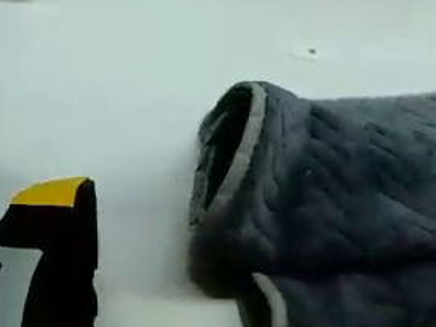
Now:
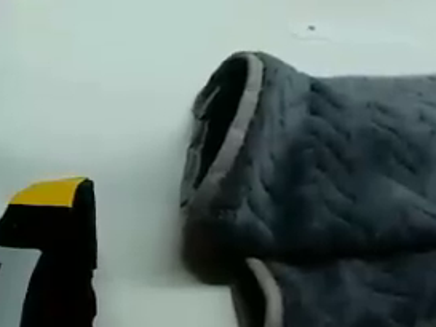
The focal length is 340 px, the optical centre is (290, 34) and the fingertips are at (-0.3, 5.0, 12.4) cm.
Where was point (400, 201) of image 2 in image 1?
[397, 218]
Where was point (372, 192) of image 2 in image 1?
[371, 210]
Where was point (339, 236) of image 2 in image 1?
[340, 252]
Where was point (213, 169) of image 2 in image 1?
[221, 191]
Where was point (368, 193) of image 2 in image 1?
[366, 211]
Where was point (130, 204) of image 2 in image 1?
[137, 221]
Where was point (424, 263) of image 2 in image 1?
[421, 277]
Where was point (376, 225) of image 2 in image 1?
[375, 242]
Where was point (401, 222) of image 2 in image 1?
[399, 238]
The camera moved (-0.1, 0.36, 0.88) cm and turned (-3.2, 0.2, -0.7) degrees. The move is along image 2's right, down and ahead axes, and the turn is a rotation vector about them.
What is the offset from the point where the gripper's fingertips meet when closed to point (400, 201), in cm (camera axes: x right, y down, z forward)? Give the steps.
In image 1: (397, 218)
Lens distortion: too large to triangulate
Depth by eye ~ 15.5 cm
Right of the camera ~ 5.7 cm
Down from the camera ~ 8.7 cm
Offset = (right, down, depth) - fingertips = (5.7, 8.7, 15.5) - (-0.3, 5.0, 12.4) = (6.0, 3.7, 3.1) cm
Would the fingertips close on that exact spot? no
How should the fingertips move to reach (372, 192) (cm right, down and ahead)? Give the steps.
In image 1: (371, 210)
Lens distortion: too large to triangulate
Depth by eye ~ 15.8 cm
Right of the camera ~ 4.2 cm
Down from the camera ~ 8.1 cm
Offset = (right, down, depth) - fingertips = (4.2, 8.1, 15.8) - (-0.3, 5.0, 12.4) = (4.5, 3.1, 3.4) cm
Would the fingertips close on that exact spot? no
